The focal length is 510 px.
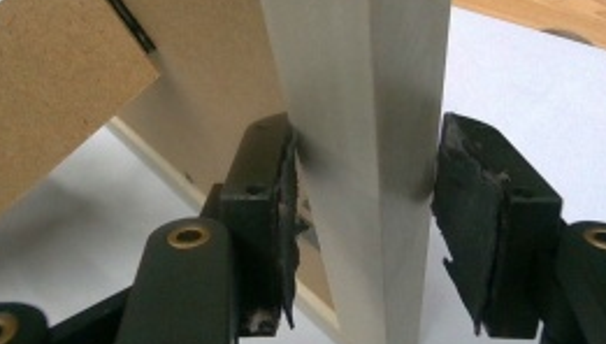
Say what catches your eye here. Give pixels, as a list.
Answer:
- leg (356, 87)

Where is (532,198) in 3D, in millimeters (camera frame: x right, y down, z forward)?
(33, 4, 72)

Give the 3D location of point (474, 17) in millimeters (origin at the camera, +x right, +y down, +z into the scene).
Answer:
(120, -108, 343)

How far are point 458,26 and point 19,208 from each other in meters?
0.29

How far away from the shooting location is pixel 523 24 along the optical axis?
364 mm

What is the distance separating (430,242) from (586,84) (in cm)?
14.9

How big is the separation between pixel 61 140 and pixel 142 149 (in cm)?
8.4

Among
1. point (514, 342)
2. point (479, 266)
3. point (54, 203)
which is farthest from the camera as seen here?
point (54, 203)

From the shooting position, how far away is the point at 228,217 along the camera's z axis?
0.242ft

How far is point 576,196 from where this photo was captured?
24.2cm

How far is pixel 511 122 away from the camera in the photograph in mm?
276

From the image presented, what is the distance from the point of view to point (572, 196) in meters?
0.24

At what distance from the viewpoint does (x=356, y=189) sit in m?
0.09

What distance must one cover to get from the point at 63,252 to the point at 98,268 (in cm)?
2.3

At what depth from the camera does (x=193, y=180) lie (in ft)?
0.82

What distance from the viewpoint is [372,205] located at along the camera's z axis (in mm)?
92

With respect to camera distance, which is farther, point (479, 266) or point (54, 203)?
point (54, 203)

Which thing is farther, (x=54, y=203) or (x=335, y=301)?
(x=54, y=203)
